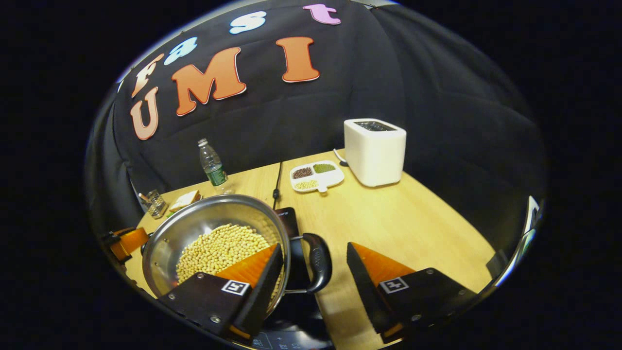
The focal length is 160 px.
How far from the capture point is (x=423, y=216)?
0.276 metres

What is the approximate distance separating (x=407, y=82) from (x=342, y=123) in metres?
0.452

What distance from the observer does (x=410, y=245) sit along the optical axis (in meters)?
0.225

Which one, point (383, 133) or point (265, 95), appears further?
point (265, 95)

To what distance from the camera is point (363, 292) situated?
7.5cm

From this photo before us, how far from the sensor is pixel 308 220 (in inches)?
12.94

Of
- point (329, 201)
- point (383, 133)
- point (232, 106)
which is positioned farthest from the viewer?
point (232, 106)

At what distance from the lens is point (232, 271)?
0.087 m

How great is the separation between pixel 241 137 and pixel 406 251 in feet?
2.151

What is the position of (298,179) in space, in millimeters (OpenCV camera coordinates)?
(-40, 3, 463)

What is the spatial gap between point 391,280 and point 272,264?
0.091m

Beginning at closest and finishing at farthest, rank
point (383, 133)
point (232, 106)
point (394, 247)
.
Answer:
point (394, 247), point (383, 133), point (232, 106)

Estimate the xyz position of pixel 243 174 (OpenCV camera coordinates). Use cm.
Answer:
(-27.6, -1.8, 58.7)

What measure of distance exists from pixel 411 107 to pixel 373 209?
2.063 feet

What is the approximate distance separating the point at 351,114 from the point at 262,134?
38.0 centimetres

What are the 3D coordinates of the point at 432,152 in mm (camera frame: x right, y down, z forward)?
(573, -142, 567)

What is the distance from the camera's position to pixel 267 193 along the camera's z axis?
0.458m

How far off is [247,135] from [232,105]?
155mm

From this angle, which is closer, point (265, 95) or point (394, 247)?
point (394, 247)

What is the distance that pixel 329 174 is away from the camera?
466 mm

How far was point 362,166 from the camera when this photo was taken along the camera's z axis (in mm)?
369

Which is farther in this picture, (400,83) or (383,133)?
(400,83)

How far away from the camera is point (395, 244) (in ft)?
0.781
